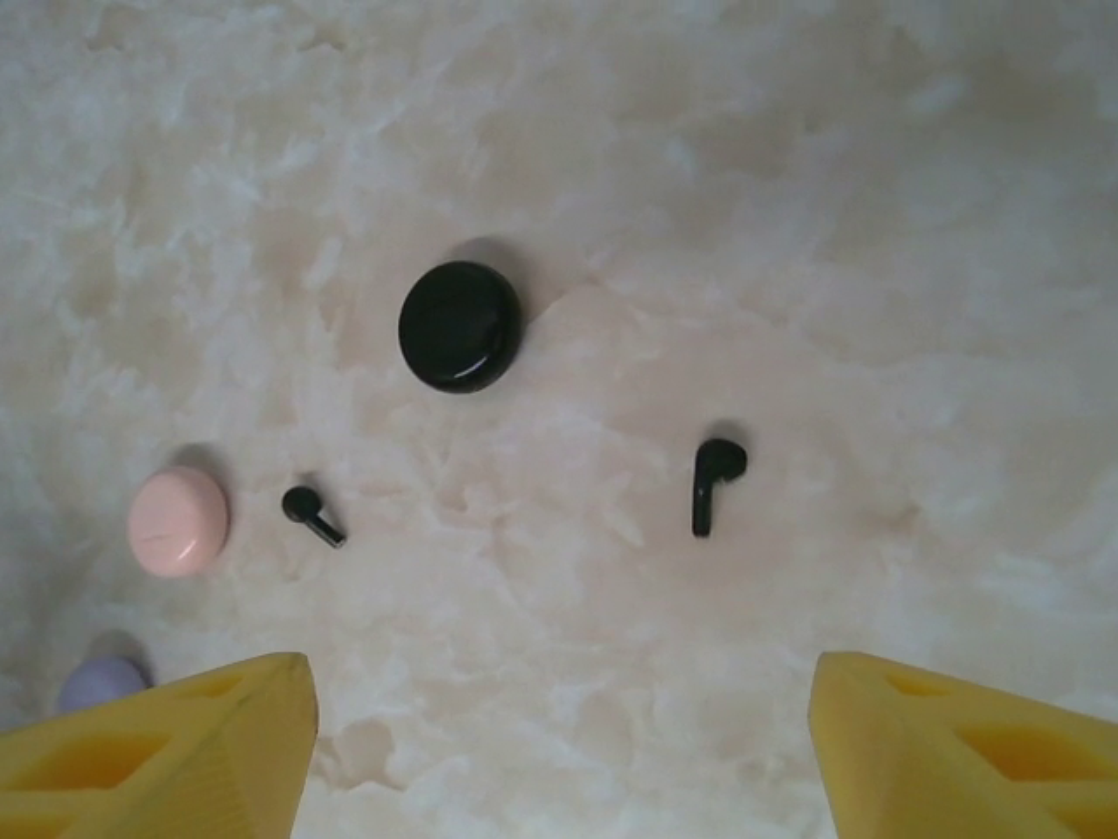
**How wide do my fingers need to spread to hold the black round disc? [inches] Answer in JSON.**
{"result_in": 1.9}

